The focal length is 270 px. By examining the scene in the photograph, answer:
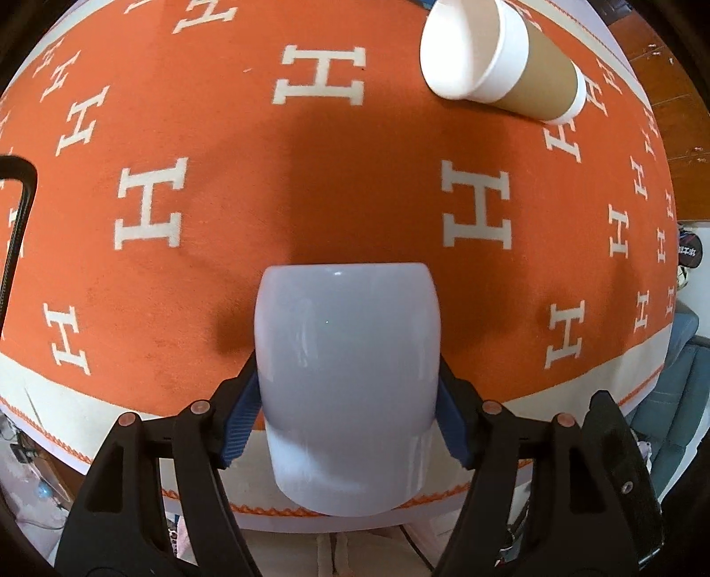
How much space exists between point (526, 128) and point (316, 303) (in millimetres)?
177

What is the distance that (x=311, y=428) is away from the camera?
3.00 inches

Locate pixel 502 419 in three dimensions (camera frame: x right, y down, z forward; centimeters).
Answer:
(4.7, 4.3, 6.6)

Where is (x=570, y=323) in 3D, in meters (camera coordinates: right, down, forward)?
(0.162, 0.032, 0.148)

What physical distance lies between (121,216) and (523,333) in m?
0.245

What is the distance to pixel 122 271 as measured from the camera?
0.111 meters

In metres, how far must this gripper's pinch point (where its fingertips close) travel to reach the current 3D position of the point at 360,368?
0.057

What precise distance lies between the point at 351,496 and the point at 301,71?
0.637ft

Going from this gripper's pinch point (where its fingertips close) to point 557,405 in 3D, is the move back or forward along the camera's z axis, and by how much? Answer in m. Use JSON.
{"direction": "forward", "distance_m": 0.024}

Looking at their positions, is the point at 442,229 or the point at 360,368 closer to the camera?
the point at 360,368

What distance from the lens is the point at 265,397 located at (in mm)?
85

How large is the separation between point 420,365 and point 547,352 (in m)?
0.135

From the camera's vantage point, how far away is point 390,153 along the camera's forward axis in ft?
0.408

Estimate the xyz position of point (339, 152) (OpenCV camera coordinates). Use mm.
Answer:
(-4, -61, 121)

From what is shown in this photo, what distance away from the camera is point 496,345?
0.459 feet

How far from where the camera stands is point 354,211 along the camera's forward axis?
124mm

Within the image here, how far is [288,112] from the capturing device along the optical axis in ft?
0.381

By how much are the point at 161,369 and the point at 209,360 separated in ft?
0.109

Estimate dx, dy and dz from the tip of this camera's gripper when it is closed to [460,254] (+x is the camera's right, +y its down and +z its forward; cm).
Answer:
(5.8, -4.7, 0.2)

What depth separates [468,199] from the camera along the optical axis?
131mm

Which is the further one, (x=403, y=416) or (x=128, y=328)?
(x=128, y=328)

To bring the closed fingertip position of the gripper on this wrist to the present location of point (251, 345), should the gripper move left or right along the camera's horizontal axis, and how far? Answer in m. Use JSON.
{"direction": "left", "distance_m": 0.046}

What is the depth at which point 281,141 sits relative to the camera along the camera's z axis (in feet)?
0.385

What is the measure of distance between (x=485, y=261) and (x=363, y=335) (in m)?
0.096

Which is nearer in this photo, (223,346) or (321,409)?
(321,409)
